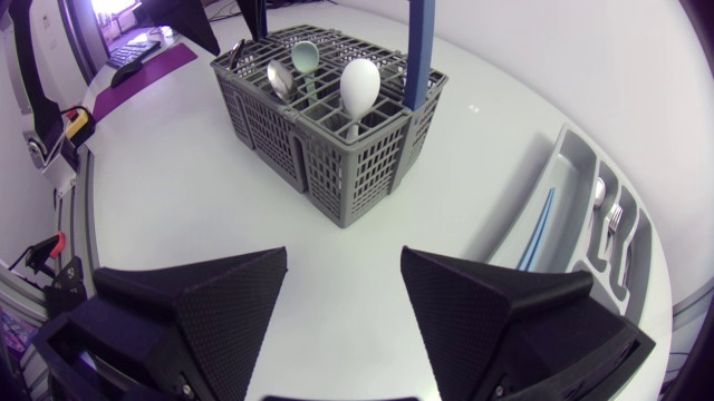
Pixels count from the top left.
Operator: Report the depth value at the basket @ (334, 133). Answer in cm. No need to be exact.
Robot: 16 centimetres
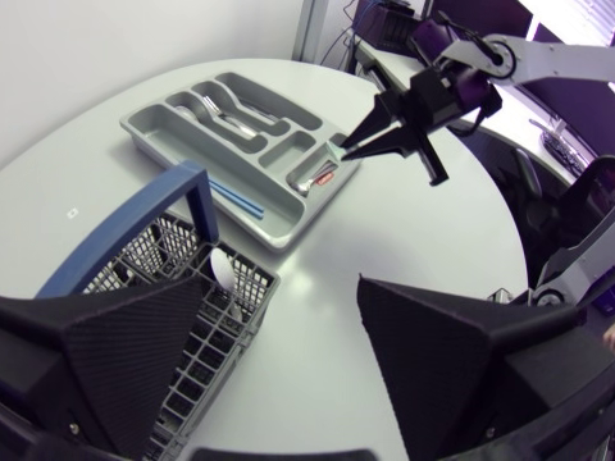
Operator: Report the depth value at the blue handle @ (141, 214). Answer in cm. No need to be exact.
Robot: 13 centimetres
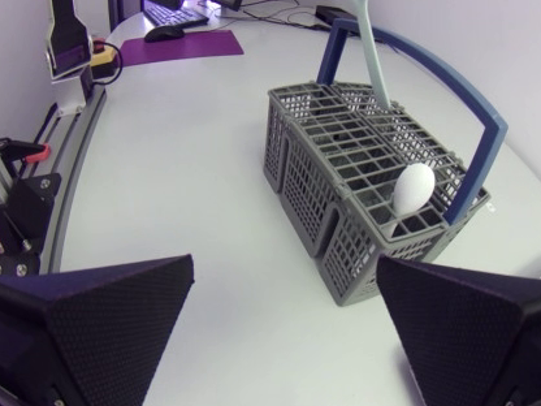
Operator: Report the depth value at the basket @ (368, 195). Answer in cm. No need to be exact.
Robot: 22 centimetres
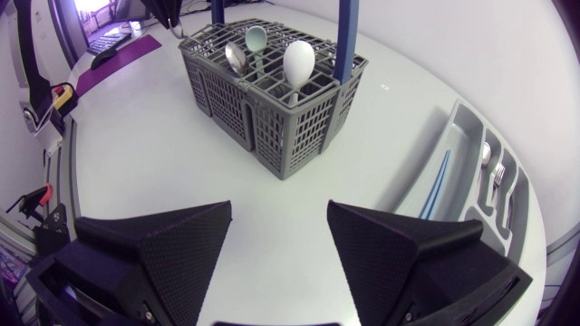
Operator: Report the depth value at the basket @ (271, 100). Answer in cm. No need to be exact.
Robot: 17 centimetres
